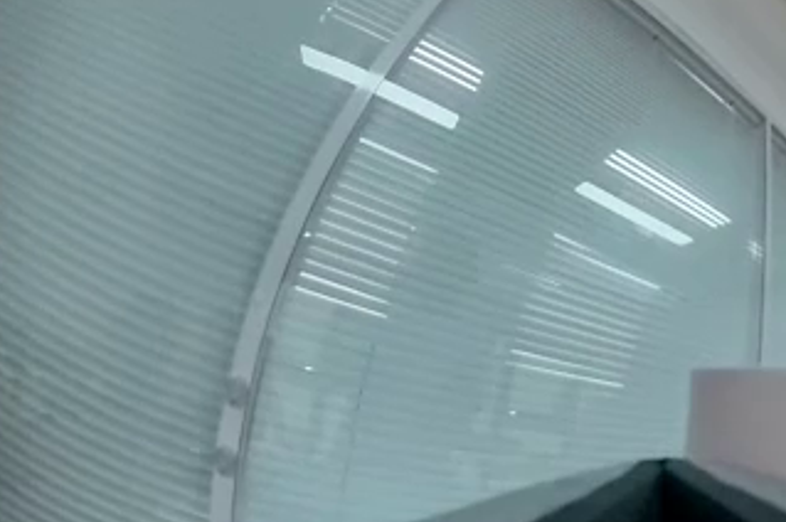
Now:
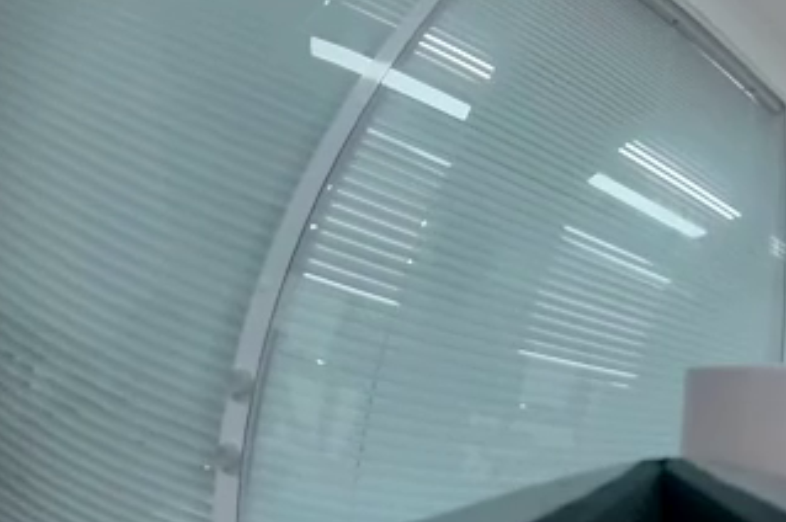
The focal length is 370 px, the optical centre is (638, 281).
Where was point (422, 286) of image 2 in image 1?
[411, 294]
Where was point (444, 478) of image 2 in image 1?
[433, 480]
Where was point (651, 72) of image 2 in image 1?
[635, 85]
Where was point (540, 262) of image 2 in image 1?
[526, 270]
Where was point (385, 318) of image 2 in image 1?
[376, 325]
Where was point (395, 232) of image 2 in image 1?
[385, 242]
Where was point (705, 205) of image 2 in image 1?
[690, 214]
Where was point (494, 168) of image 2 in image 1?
[481, 180]
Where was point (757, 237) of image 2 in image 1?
[738, 246]
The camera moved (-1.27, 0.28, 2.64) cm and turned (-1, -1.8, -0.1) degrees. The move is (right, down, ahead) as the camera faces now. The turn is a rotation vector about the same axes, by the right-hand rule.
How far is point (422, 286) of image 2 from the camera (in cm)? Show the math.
Same point in image 1: (411, 294)
Lens distortion: too large to triangulate
Depth by eye ≈ 52.8 cm
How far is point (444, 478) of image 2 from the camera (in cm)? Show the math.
Same point in image 1: (433, 480)
Lens distortion: too large to triangulate
Depth by eye ≈ 49.5 cm
